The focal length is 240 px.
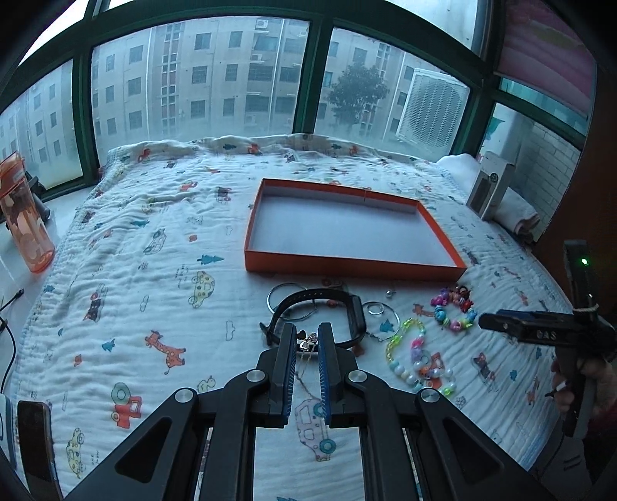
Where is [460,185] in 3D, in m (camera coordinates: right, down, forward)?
(0.483, -0.263, 0.610)

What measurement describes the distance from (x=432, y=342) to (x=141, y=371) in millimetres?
294

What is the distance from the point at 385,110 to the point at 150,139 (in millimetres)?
669

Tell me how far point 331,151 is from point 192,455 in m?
0.647

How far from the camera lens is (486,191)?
1.527 ft

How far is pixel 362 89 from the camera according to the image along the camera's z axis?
0.513 metres

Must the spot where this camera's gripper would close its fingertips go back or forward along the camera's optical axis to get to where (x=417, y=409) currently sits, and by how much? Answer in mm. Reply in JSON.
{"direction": "back", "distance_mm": 72}

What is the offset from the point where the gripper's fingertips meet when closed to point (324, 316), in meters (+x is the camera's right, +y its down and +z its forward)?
(0.016, 0.015, 0.107)

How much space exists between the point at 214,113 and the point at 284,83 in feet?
0.626

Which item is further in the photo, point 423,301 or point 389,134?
point 389,134

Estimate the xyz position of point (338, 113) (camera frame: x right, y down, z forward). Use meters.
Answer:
(0.080, -0.428, 0.555)

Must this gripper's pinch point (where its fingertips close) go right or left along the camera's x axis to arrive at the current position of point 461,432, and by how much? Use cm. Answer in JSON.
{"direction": "right", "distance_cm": 4.3}

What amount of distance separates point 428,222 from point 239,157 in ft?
1.416

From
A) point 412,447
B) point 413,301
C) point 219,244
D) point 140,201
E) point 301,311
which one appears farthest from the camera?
point 140,201

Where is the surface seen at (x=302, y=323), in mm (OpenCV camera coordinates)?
(-7, 54, 227)

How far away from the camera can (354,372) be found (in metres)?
0.076

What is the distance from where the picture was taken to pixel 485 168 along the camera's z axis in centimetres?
44.7

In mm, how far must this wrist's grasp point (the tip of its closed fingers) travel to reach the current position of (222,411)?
80

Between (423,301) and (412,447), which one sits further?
(423,301)

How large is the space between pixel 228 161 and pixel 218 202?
0.176 meters

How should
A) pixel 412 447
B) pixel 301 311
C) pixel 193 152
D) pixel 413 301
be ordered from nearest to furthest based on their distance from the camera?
pixel 412 447 < pixel 301 311 < pixel 413 301 < pixel 193 152

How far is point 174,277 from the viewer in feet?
0.793

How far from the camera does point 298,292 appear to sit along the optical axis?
9.20 inches

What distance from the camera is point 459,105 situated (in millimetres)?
582

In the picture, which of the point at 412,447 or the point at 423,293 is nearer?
the point at 412,447

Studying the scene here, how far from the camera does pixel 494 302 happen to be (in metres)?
0.286

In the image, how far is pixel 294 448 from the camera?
141 millimetres
